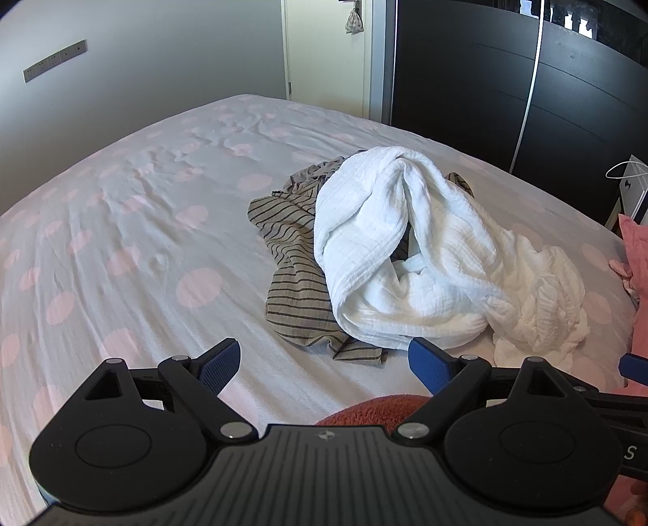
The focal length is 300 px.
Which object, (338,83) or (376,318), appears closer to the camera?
(376,318)

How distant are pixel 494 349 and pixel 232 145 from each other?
75.9 centimetres

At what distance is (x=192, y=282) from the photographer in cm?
40.0

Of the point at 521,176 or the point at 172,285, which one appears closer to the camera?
the point at 172,285

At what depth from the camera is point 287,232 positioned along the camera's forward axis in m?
0.42

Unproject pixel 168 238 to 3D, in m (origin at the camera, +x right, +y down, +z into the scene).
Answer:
(-0.271, -0.055, 0.471)

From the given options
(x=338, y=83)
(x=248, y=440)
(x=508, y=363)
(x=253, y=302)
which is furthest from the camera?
(x=338, y=83)

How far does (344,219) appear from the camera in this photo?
1.131ft

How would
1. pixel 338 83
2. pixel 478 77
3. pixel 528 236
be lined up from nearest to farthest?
pixel 528 236 → pixel 478 77 → pixel 338 83

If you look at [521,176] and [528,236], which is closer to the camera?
[528,236]

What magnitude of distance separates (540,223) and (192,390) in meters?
0.65

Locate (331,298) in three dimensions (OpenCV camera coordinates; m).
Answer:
(0.007, 0.029, 0.313)

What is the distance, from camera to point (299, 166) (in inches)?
24.95

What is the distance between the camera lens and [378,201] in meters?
0.31

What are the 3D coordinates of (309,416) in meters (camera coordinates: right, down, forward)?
(-0.016, 0.147, 0.277)

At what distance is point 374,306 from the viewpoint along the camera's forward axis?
320 mm

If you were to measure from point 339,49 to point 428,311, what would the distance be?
6.709 feet

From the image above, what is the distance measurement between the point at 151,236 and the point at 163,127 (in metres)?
0.75

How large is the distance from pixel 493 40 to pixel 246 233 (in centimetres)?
159.4

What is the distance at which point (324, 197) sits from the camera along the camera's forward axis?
380 mm

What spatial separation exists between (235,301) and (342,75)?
2006 mm

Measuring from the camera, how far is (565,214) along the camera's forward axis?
0.52 meters

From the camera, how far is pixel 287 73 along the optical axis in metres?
2.12
